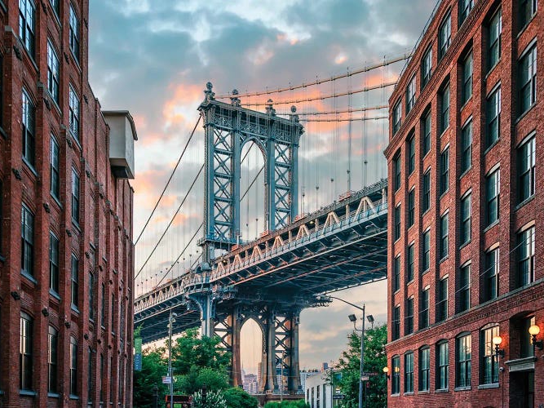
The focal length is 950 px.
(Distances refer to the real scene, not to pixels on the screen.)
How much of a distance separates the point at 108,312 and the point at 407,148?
61.5 ft

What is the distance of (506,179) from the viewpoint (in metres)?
32.5

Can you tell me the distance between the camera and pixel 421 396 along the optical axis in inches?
1799

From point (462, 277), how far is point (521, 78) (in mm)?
10251

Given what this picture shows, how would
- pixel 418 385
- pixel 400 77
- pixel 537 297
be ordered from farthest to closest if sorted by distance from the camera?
1. pixel 400 77
2. pixel 418 385
3. pixel 537 297

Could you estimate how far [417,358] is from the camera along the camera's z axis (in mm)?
46910

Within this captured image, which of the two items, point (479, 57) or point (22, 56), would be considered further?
point (479, 57)

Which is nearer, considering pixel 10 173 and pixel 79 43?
pixel 10 173

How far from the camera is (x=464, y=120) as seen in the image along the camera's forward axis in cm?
3979

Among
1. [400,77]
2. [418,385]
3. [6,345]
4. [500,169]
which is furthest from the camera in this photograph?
[400,77]

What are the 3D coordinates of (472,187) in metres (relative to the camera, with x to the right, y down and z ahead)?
(7.95, -0.66, 37.48)

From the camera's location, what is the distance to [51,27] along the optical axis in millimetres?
31075

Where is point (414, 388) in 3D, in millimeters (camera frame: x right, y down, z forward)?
(7105, 9156, 47097)

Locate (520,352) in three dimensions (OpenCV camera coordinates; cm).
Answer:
(823, 490, 3132)

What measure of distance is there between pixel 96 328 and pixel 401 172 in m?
21.0

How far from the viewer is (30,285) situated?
1063 inches

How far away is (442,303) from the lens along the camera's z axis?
43.2 meters

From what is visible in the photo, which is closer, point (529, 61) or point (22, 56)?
point (22, 56)

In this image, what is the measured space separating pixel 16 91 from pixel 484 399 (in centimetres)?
2047

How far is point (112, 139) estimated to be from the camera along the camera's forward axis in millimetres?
47306

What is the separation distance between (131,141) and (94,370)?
14.6 m

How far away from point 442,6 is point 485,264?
47.5 ft

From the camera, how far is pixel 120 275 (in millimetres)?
50150
